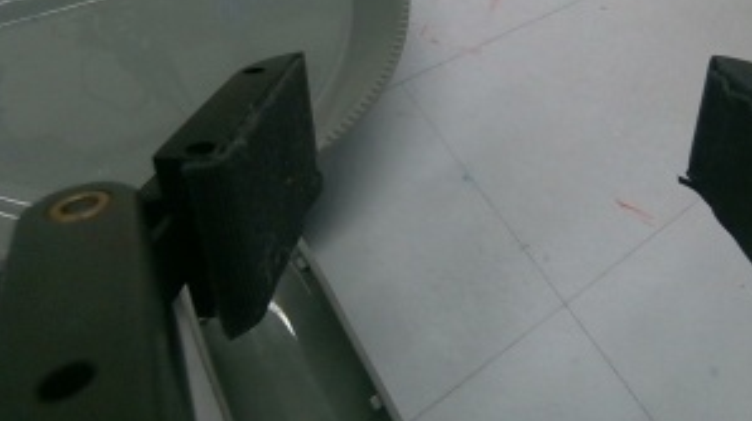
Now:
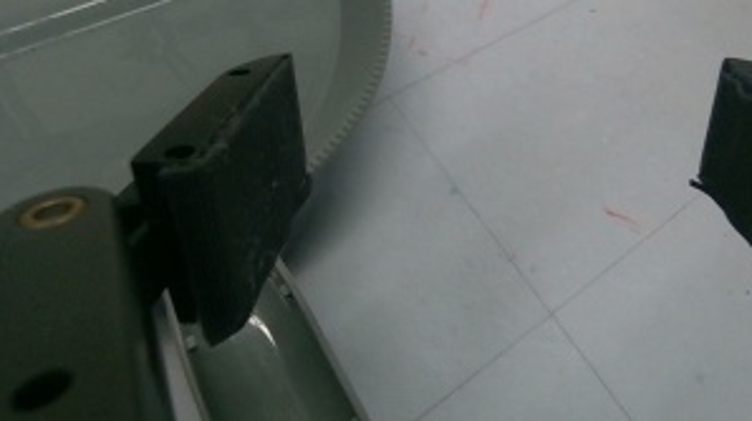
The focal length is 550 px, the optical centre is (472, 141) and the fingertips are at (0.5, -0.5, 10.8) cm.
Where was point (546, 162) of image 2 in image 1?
[558, 153]
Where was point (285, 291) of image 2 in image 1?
[302, 265]
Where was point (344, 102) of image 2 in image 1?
[357, 85]
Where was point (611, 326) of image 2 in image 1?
[625, 317]
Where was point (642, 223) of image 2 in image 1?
[654, 215]
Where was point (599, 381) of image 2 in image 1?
[613, 373]
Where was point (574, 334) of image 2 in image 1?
[588, 324]
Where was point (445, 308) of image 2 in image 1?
[458, 295]
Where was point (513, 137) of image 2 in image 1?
[525, 127]
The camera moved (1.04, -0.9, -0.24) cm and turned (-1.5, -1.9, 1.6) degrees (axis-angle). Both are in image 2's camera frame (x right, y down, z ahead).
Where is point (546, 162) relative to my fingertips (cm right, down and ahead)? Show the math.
Match in image 1: (558, 153)
Lens distortion: small
Corrected for the turn = (558, 153) rotated by (1.5, 1.9, -1.6) degrees = (577, 136)
Parallax in x = 577 - 546 = 31 px
Pixels from centre = 577 - 472 = 105 px
Depth = (focal length · move right - pixels from centre · move ahead) / parallax = (550 · 1.04 - 105 · (-0.24)) / 31 = (572 - (-25.2)) / 31 = 597.2 / 31 = 19.3 cm
Right of the camera = (x - centre x) · depth / focal length = (546 - 472) · 19.3 / 550 = 2.6 cm
Down from the camera = (y - centre y) · depth / focal length = (162 - 141) · 19.3 / 550 = 0.7 cm
From the fingertips = (right, down, depth) - fingertips = (2.6, 0.7, 19.3) - (0.5, -0.5, 10.8) = (2.1, 1.2, 8.5) cm
Between the fingers? no
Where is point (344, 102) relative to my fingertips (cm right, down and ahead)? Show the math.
Match in image 1: (357, 85)
Lens distortion: small
Corrected for the turn = (357, 85) rotated by (1.5, 1.9, -1.6) degrees = (374, 74)
Parallax in x = 374 - 344 = 30 px
Pixels from centre = 374 - 472 = -98 px
Depth = (focal length · move right - pixels from centre · move ahead) / parallax = (550 · 1.04 - (-98) · (-0.24)) / 30 = (572 - 23.52) / 30 = 548.48 / 30 = 18.3 cm
Right of the camera = (x - centre x) · depth / focal length = (344 - 472) · 18.3 / 550 = -4.3 cm
Down from the camera = (y - centre y) · depth / focal length = (102 - 141) · 18.3 / 550 = -1.3 cm
From the fingertips = (right, down, depth) - fingertips = (-4.3, -1.3, 18.3) - (0.5, -0.5, 10.8) = (-4.8, -0.8, 7.5) cm
Between the fingers? no
